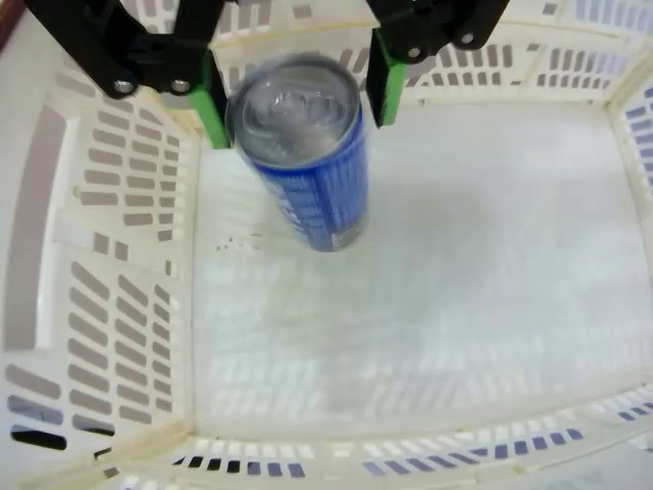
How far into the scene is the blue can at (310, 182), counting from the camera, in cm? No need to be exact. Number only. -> 14
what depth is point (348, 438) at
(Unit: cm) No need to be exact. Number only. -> 21
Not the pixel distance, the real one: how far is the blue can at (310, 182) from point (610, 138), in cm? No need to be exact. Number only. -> 27
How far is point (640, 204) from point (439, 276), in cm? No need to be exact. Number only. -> 19
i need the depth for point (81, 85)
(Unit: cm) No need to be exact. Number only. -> 14
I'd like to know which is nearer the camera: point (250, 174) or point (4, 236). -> point (4, 236)
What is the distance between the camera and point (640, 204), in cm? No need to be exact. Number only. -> 22
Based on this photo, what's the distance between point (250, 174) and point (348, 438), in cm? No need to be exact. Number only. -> 19
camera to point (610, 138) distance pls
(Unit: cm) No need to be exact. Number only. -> 23
